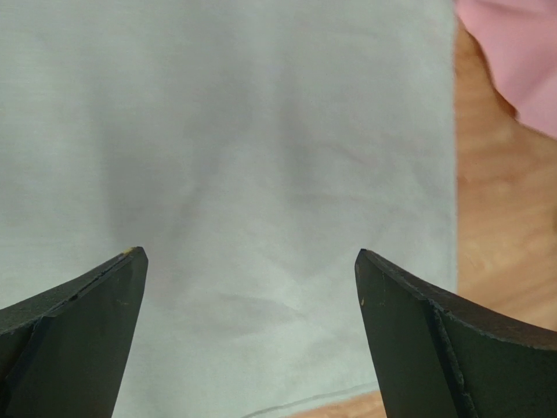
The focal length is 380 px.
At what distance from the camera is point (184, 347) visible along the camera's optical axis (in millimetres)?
283

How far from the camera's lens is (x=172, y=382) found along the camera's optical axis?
282mm

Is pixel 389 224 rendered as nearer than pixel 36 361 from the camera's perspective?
No

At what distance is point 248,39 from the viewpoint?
0.926ft

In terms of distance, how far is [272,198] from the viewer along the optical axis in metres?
0.300

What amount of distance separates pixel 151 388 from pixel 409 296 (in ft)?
0.803

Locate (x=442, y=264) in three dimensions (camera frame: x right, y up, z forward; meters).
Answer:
(0.156, -0.053, 0.369)

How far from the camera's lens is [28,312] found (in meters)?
0.081

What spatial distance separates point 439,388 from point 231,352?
23.6cm

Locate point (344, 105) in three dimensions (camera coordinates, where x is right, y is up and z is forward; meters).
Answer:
(0.053, 0.085, 0.316)

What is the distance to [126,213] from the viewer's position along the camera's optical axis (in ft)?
0.855

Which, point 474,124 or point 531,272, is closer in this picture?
point 474,124

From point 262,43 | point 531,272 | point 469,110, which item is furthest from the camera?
point 531,272

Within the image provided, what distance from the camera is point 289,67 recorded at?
0.296 metres

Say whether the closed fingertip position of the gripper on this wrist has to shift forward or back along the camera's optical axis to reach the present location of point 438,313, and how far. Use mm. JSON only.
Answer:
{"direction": "back", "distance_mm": 59}

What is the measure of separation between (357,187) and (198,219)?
0.453 ft

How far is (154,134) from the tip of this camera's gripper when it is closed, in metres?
0.157

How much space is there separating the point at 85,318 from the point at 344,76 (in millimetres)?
279

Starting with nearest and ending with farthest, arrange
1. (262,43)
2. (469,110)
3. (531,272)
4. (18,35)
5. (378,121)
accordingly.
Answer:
1. (18,35)
2. (262,43)
3. (378,121)
4. (469,110)
5. (531,272)

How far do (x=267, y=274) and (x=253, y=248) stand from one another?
2.5 centimetres

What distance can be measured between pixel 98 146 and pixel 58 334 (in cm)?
19.9

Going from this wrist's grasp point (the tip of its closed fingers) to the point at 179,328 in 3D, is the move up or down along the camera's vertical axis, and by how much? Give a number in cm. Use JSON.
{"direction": "down", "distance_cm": 7.1}

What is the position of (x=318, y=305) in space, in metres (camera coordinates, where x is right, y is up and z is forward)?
(0.033, -0.082, 0.324)

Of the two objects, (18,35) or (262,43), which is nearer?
(18,35)

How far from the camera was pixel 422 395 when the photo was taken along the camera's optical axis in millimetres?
95

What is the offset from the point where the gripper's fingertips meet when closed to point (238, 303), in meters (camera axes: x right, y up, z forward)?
(-0.021, -0.055, 0.148)

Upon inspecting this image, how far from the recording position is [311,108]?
0.305 m
